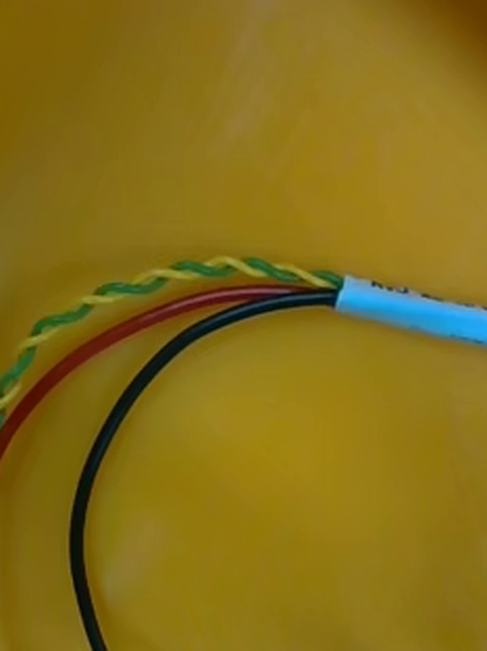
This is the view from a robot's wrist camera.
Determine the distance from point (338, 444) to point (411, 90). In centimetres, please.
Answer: Around 5 centimetres
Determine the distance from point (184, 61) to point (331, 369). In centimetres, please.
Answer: Around 4 centimetres
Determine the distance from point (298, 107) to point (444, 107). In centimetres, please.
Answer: Around 2 centimetres
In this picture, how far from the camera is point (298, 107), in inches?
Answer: Around 4 inches
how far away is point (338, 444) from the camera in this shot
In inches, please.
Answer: Around 4 inches
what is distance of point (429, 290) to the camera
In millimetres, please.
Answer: Around 106 millimetres
